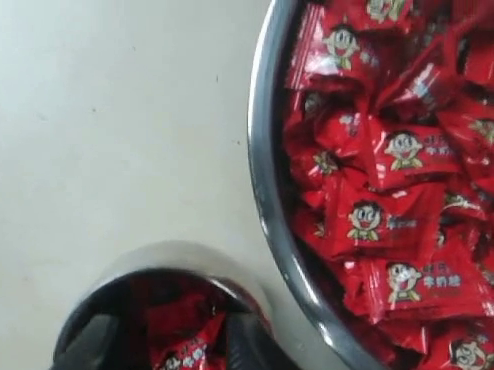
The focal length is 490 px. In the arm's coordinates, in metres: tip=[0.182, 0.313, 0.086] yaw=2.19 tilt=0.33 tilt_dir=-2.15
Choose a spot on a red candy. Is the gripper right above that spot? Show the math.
Red candy: pixel (183, 365)
Spot straight below the gripper: (193, 294)
Offset right in the image ≈ -0.004 m
Offset up in the image ≈ -0.026 m
Image right, in the arm's axes = (cos(yaw), sin(yaw)) = (cos(2.19), sin(2.19)) = (-0.580, 0.814)
Image up, in the arm's axes = (-sin(yaw), cos(yaw)) = (-0.814, -0.580)
Move = offset right · image right + offset up · image up = -0.004 · (-0.580, 0.814) + (-0.026) · (-0.814, -0.580) = (0.023, 0.012) m
Goal = tip + move = (0.182, 0.313) + (0.023, 0.012) = (0.205, 0.325) m
Length of the move = √(0.023² + 0.012²) = 0.026 m
Lined up (within 0.02 m)? 0.026 ≥ 0.02, so no
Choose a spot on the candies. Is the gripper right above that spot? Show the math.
Candies: pixel (388, 200)
Spot straight below the gripper: (193, 294)
Offset right in the image ≈ 0.070 m
Offset up in the image ≈ 0.038 m
Image right, in the arm's axes = (cos(yaw), sin(yaw)) = (cos(2.19), sin(2.19)) = (-0.580, 0.814)
Image up, in the arm's axes = (-sin(yaw), cos(yaw)) = (-0.814, -0.580)
Move = offset right · image right + offset up · image up = 0.070 · (-0.580, 0.814) + 0.038 · (-0.814, -0.580) = (-0.072, 0.035) m
Goal = tip + move = (0.182, 0.313) + (-0.072, 0.035) = (0.110, 0.348) m
Length of the move = √((-0.072)² + 0.035²) = 0.080 m
Lined up (within 0.02 m)? 0.080 ≥ 0.02, so no
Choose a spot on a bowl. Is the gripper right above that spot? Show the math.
Bowl: pixel (263, 150)
Spot straight below the gripper: (193, 294)
Offset right in the image ≈ 0.024 m
Offset up in the image ≈ 0.054 m
Image right, in the arm's axes = (cos(yaw), sin(yaw)) = (cos(2.19), sin(2.19)) = (-0.580, 0.814)
Image up, in the arm's axes = (-sin(yaw), cos(yaw)) = (-0.814, -0.580)
Move = offset right · image right + offset up · image up = 0.024 · (-0.580, 0.814) + 0.054 · (-0.814, -0.580) = (-0.058, -0.012) m
Goal = tip + move = (0.182, 0.313) + (-0.058, -0.012) = (0.124, 0.301) m
Length of the move = √((-0.058)² + (-0.012)²) = 0.059 m
Lined up (within 0.02 m)? 0.059 ≥ 0.02, so no
